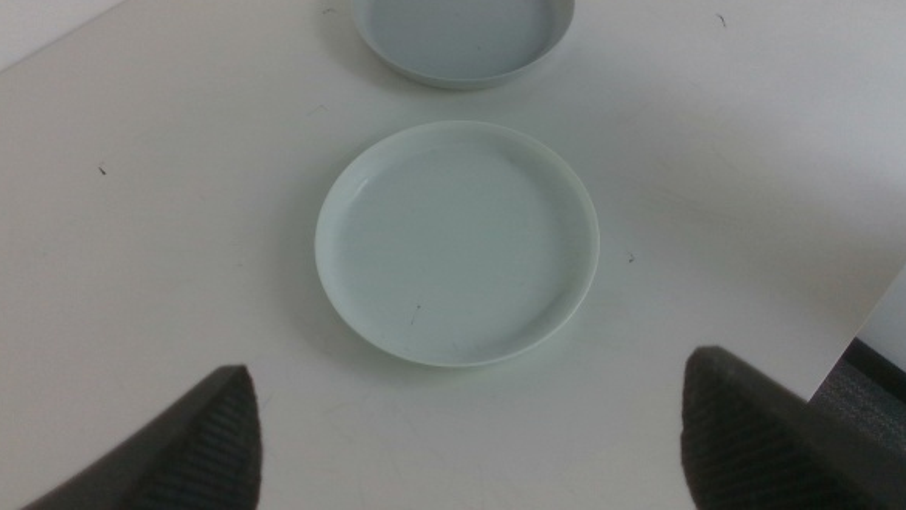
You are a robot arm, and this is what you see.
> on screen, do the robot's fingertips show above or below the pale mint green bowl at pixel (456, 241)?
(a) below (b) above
a
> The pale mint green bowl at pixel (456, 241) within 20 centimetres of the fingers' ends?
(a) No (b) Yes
a
